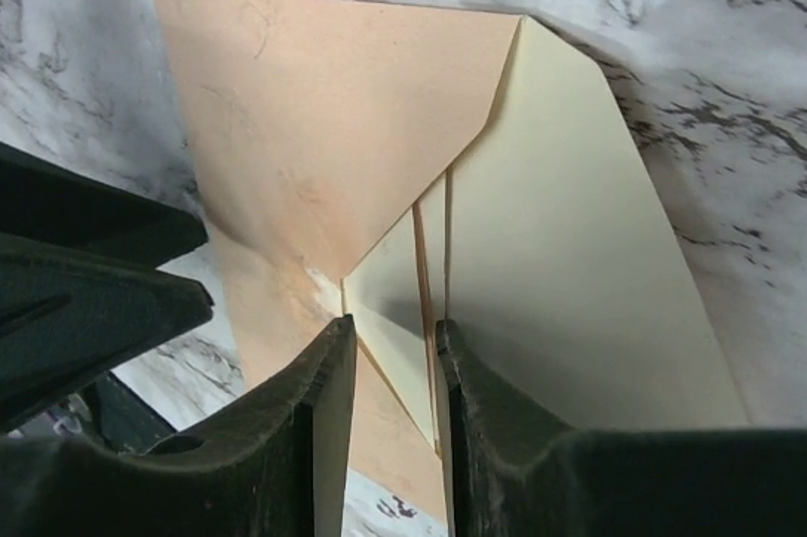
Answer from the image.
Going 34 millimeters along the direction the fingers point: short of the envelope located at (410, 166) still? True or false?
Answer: false
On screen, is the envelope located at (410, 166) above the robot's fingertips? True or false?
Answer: true
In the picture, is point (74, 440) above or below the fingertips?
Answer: below
